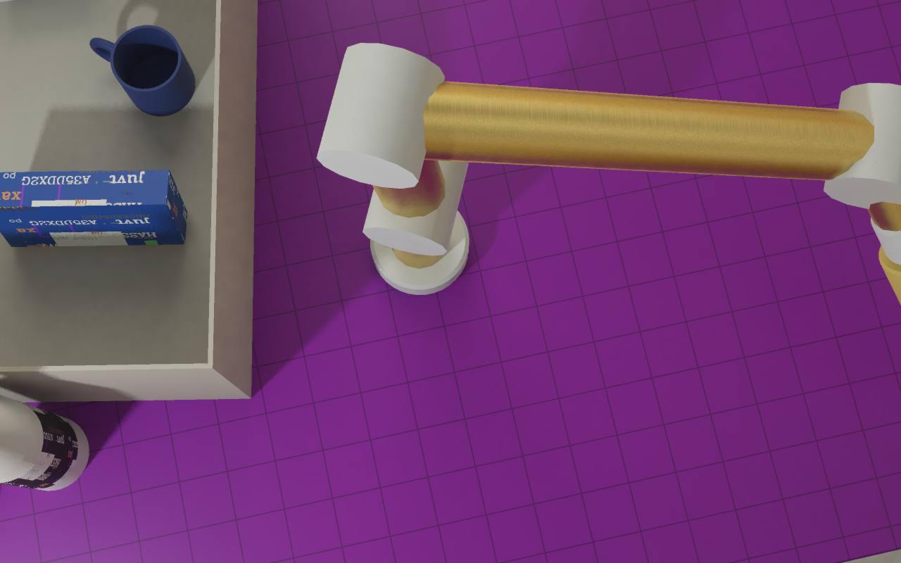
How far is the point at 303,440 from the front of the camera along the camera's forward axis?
51.10 inches

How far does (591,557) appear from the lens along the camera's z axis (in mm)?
1274

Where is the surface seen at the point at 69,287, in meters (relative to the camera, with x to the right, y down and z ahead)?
(-0.399, 0.006, 1.328)

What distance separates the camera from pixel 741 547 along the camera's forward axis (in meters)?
1.277

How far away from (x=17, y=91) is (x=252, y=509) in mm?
521

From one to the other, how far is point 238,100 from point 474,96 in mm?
386

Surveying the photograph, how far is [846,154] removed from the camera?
40.85 inches

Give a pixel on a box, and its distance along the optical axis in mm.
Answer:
(91, 208), 1250 mm

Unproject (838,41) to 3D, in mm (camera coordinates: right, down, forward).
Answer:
(426, -263, 1391)

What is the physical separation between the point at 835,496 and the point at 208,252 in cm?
69.4

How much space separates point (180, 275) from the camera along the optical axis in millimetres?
1331

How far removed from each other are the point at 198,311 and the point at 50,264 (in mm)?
165

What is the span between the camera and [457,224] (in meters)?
1.310

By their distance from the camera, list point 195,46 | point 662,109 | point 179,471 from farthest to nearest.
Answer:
point 195,46, point 179,471, point 662,109

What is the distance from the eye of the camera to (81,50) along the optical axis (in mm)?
1383

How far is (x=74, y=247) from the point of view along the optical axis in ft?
4.386

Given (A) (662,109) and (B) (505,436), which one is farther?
(B) (505,436)

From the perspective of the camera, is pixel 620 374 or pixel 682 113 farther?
pixel 620 374
